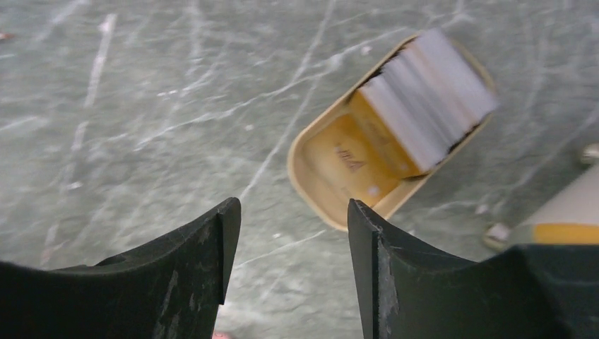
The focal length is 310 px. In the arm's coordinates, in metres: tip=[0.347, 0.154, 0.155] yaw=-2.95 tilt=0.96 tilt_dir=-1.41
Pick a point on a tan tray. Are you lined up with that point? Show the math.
Tan tray: at (317, 191)
Going straight down, the gripper lands at: (294, 201)
Gap right in the image ≈ 0.022 m
Gap up in the image ≈ 0.011 m
Image right, in the arm's axes = (cos(yaw), sin(yaw)) = (cos(-2.95), sin(-2.95)) = (-0.982, -0.190)
Image up, in the arm's axes = (-sin(yaw), cos(yaw)) = (0.190, -0.982)
Move = gap right · image right + gap up · image up = 0.022 · (-0.982, -0.190) + 0.011 · (0.190, -0.982) = (-0.020, -0.015) m
Goal = tip + move = (0.347, 0.154) + (-0.020, -0.015) = (0.327, 0.139) m
Length of the move = √((-0.020)² + (-0.015)²) = 0.025 m
Lined up (within 0.02 m)? 0.025 ≥ 0.02, so no
